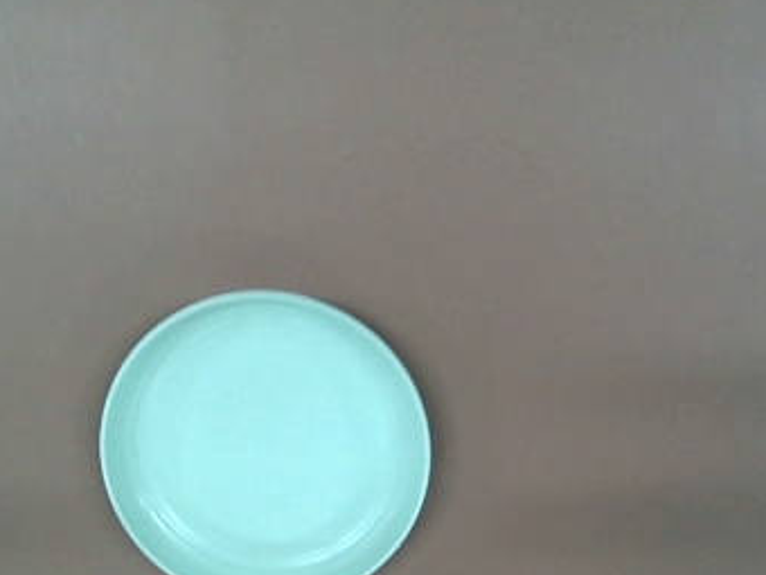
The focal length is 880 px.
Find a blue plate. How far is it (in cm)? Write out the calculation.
Pixel: (266, 454)
Endpoints: (100, 448), (431, 448)
Size in the image = 431 − 100 = 331 px
Real size ≈ 19.9 cm
Distance from the camera = focal length × real size ÷ size in the image = 880 × 19.9 ÷ 331 = 52.9 cm
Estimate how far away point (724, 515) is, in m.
0.554
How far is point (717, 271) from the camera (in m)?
0.515
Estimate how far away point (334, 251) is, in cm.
51.6
